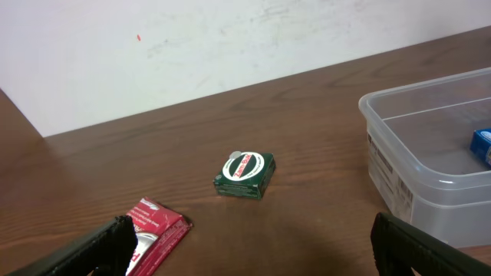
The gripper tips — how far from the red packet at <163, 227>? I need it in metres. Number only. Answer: 0.205
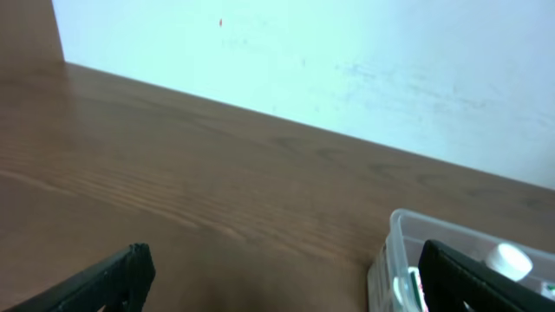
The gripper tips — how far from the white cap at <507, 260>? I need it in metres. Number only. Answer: 0.274
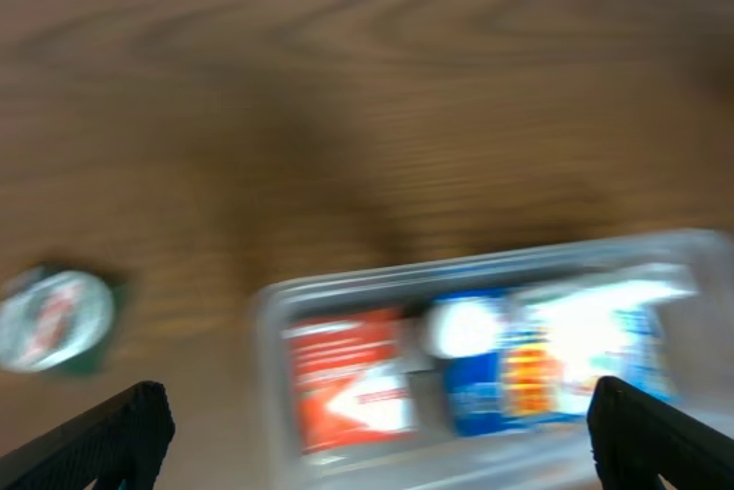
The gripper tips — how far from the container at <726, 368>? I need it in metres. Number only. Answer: 0.450
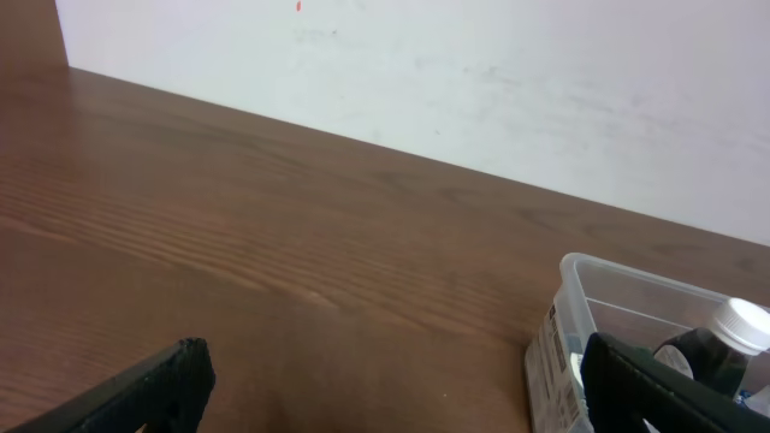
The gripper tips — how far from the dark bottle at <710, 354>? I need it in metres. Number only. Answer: 0.260
